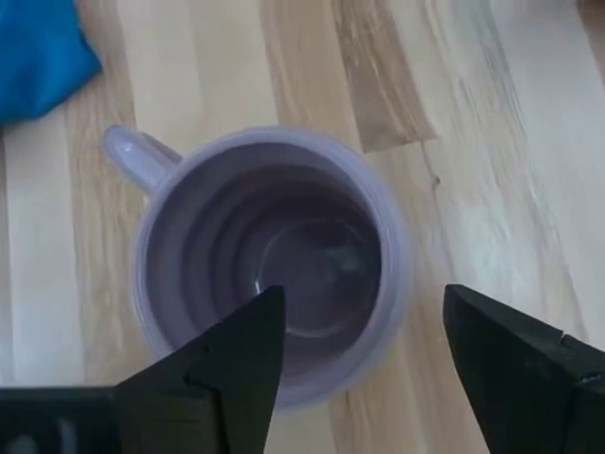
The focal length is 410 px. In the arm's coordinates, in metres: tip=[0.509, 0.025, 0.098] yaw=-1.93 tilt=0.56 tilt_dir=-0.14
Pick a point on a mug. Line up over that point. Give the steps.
Mug: pixel (271, 213)
Where the gripper would land: (365, 297)
Gap right in the picture ≈ -0.044 m
Gap up in the picture ≈ 0.039 m
Picture right, in the arm's axes = (cos(yaw), sin(yaw)) = (cos(-1.93), sin(-1.93)) = (-0.352, -0.936)
Picture up, in the arm's axes = (-sin(yaw), cos(yaw)) = (0.936, -0.352)
Move = gap right · picture right + gap up · picture up = -0.044 · (-0.352, -0.936) + 0.039 · (0.936, -0.352) = (0.052, 0.027) m
Goal = tip + move = (0.509, 0.025) + (0.052, 0.027) = (0.561, 0.052) m
Distance to move = √(0.052² + 0.027²) = 0.059 m
Lined up before moving (within 0.02 m)? 0.059 ≥ 0.02, so no
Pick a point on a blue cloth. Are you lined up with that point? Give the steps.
Blue cloth: pixel (9, 57)
Where the gripper would land: (365, 297)
Gap right in the picture ≈ -0.220 m
Gap up in the picture ≈ 0.148 m
Picture right, in the arm's axes = (cos(yaw), sin(yaw)) = (cos(-1.93), sin(-1.93)) = (-0.352, -0.936)
Picture up, in the arm's axes = (-sin(yaw), cos(yaw)) = (0.936, -0.352)
Move = gap right · picture right + gap up · picture up = -0.220 · (-0.352, -0.936) + 0.148 · (0.936, -0.352) = (0.216, 0.154) m
Goal = tip + move = (0.509, 0.025) + (0.216, 0.154) = (0.725, 0.179) m
Distance to move = √(0.216² + 0.154²) = 0.265 m
Lined up (within 0.02 m)? 0.265 ≥ 0.02, so no
